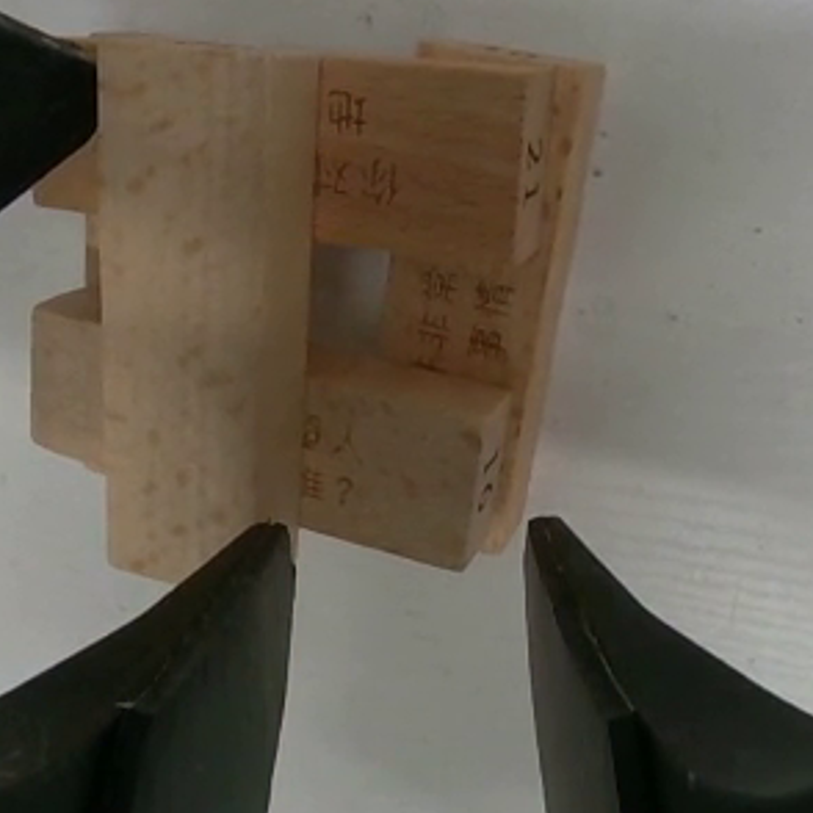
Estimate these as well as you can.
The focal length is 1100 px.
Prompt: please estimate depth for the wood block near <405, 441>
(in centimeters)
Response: 15.3

